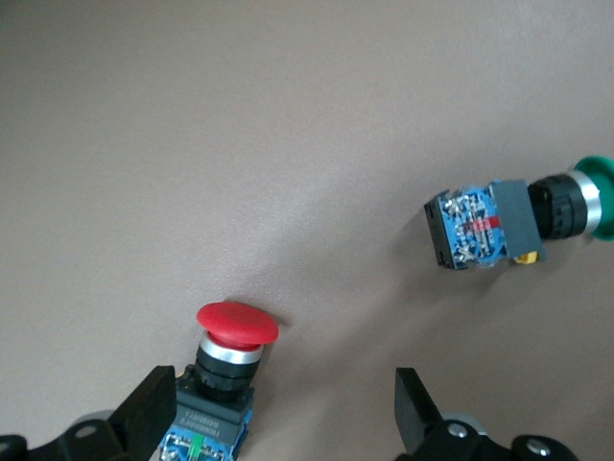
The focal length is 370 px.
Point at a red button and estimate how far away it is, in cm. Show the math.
Pixel: (235, 326)
Edge pixels: (199, 321), (277, 330)
Size in the image = √((277 − 199)² + (330 − 321)²) = 79 px
True size ≈ 3.6 cm
Distance from the camera = focal length × true size / size in the image = 370 × 3.6 / 79 = 16.9 cm
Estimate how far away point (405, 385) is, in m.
0.134
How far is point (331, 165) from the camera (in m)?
0.195
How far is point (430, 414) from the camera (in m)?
0.115
